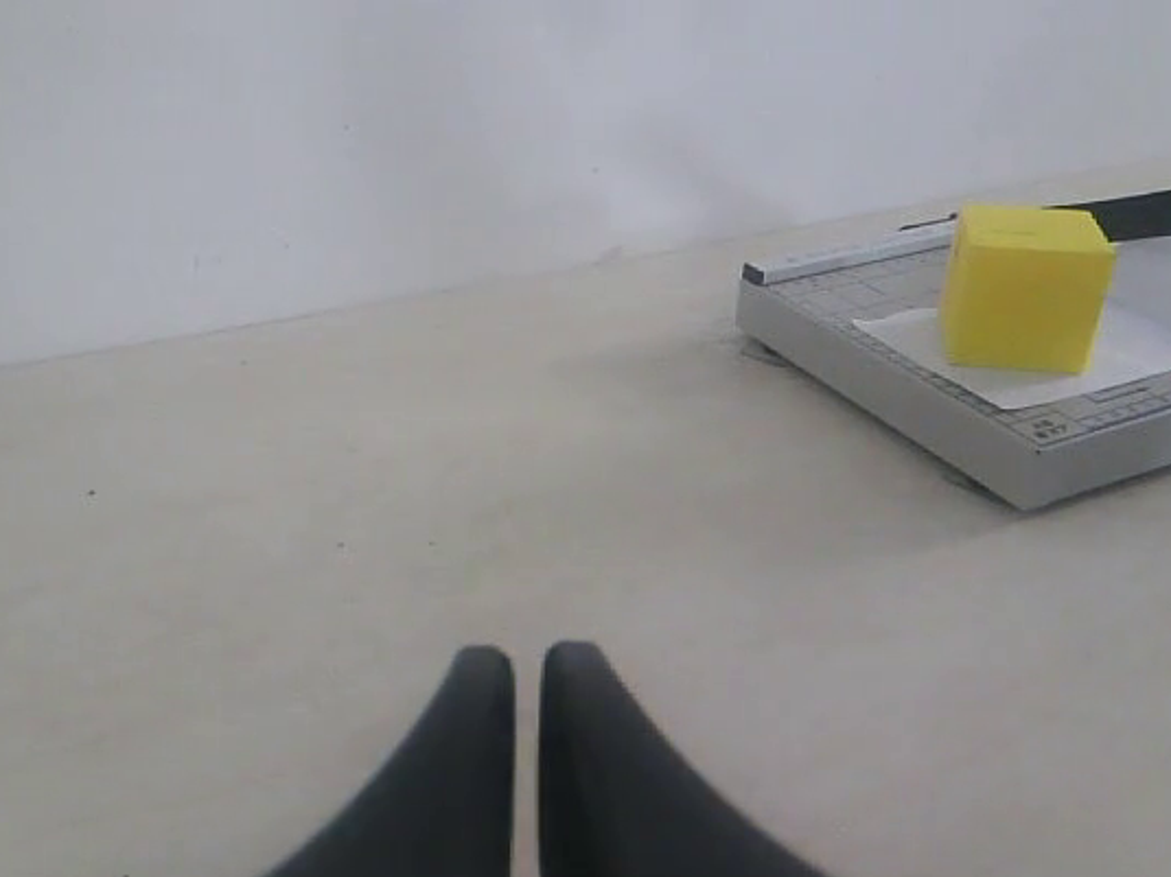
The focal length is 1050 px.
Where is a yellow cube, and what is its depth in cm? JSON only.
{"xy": [1027, 267], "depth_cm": 48.3}
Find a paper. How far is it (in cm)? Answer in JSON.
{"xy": [1169, 316], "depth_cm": 54.4}
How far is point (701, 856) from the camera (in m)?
0.075
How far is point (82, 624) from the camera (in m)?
0.420
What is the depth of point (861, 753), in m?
0.355
